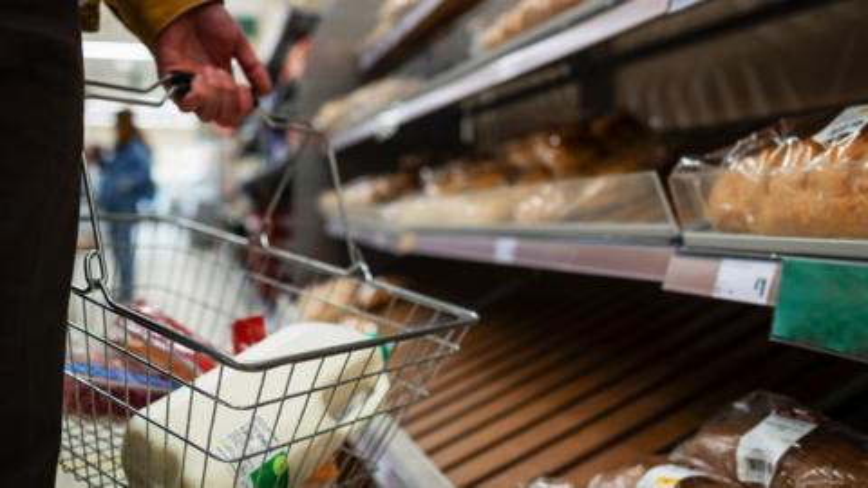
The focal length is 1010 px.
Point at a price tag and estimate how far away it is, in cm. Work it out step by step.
Pixel: (745, 281)
Endpoints: (715, 282), (773, 279)
Span in the image = √((773 - 715)² + (282 - 279)²) = 58 px
Real span ≈ 6.1 cm
Distance from the camera = focal length × real span / span in the image = 1010 × 6.1 / 58 = 106.2 cm
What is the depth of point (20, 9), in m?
0.769
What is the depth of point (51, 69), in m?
0.787
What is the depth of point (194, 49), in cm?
110.0
